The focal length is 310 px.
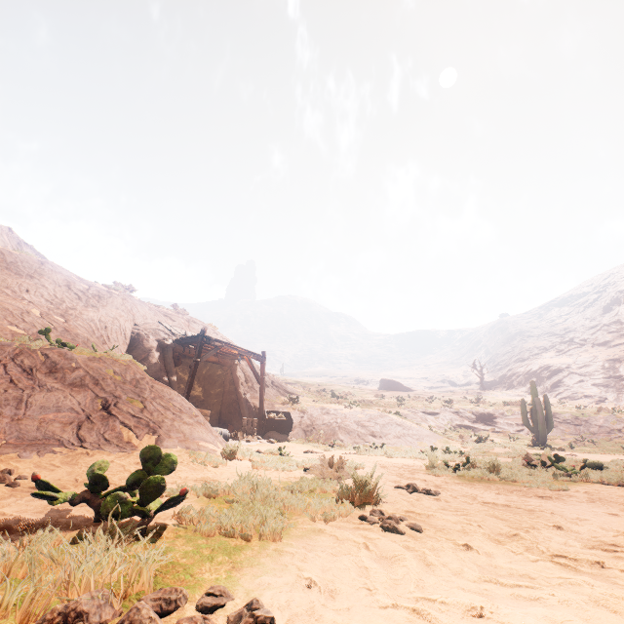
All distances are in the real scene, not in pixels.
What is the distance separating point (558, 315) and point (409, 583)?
9769 centimetres

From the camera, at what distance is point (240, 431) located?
14250mm

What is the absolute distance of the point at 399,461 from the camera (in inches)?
392

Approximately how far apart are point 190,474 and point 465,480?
525 cm

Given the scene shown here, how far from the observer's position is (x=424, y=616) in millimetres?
1467

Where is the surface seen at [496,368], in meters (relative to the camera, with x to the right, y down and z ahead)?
(40.38, 12.25, 68.19)

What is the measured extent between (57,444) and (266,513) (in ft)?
17.5

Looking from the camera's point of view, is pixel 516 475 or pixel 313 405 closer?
pixel 516 475

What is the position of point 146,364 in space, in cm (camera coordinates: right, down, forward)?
(-751, 237, 1418)

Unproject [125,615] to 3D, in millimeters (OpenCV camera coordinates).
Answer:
(-737, 1199, 1231)

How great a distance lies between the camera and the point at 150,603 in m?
1.41

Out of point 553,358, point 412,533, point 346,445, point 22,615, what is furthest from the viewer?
point 553,358

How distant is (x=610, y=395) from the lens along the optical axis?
39.8 metres

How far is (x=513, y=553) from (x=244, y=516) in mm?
2115

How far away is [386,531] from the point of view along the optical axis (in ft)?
8.90

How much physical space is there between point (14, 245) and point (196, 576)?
51162 millimetres

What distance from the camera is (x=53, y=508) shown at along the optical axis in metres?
3.00

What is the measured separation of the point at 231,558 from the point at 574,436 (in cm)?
3047

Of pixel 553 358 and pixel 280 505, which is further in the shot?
pixel 553 358

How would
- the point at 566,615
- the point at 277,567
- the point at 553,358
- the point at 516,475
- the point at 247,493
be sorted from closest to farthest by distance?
1. the point at 566,615
2. the point at 277,567
3. the point at 247,493
4. the point at 516,475
5. the point at 553,358

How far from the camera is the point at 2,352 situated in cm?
704

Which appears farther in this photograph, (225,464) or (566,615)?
(225,464)

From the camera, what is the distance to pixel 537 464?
8695 millimetres
